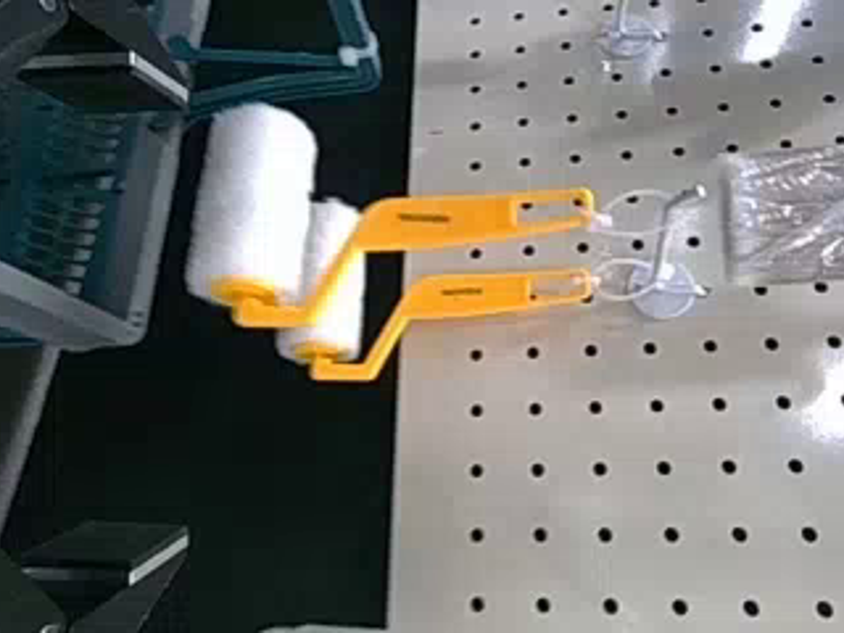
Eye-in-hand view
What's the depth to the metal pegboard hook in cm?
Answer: ~35.7cm
